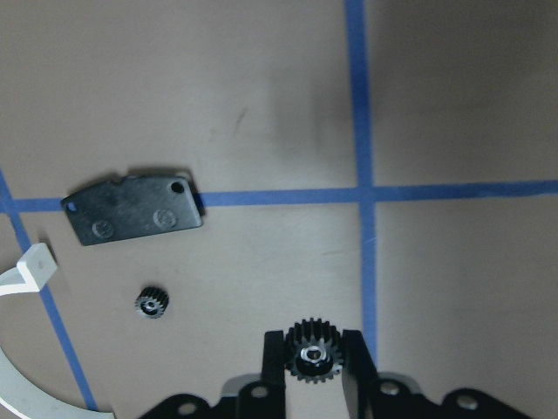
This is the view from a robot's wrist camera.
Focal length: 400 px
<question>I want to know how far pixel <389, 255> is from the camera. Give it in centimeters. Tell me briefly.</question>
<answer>From the lens, pixel <389, 255> is about 26.1 centimeters away.</answer>
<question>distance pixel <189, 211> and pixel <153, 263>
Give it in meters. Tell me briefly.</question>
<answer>Straight-line distance, pixel <189, 211> to pixel <153, 263>: 0.058 meters.</answer>
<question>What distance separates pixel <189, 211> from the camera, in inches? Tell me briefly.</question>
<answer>Relative to the camera, pixel <189, 211> sits at a depth of 10.0 inches.</answer>
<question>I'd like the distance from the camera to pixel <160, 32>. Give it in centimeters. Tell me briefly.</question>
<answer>Along the camera's viewing axis, pixel <160, 32> is 22.0 centimeters out.</answer>
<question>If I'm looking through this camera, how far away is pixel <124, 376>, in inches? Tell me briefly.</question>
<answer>Pixel <124, 376> has a depth from the camera of 13.2 inches.</answer>
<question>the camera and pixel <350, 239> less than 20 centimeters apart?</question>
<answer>No.</answer>
